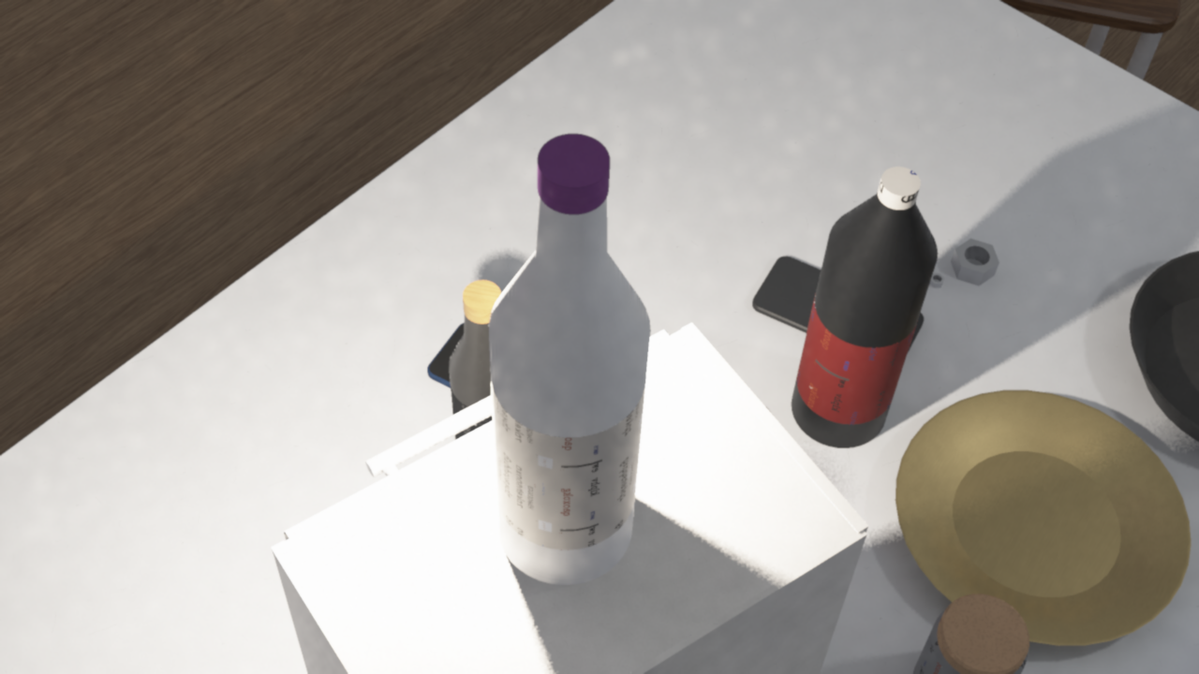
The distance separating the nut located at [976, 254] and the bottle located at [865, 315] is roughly 0.33 m.
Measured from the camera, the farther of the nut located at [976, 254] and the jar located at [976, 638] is the nut.
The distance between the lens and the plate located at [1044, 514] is 1.38 m.
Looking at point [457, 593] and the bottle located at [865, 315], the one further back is the bottle located at [865, 315].
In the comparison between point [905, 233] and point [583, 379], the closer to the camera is point [583, 379].
